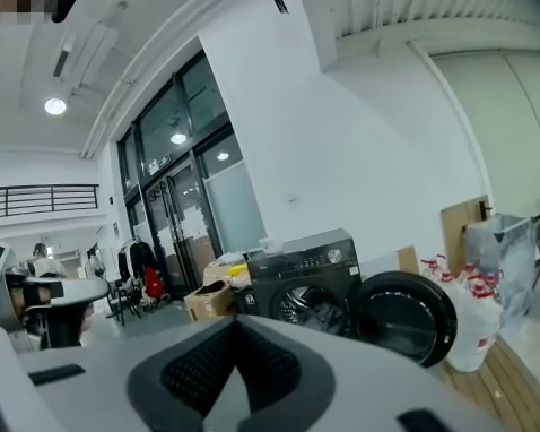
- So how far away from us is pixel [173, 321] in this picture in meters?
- About 1.95 m
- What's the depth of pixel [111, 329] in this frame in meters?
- About 1.71 m
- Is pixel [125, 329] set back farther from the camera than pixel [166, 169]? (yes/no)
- No
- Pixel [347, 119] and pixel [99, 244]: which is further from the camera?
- Pixel [99, 244]
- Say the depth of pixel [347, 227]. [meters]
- About 1.60 m
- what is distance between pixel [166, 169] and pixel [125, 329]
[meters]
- About 2.93 m
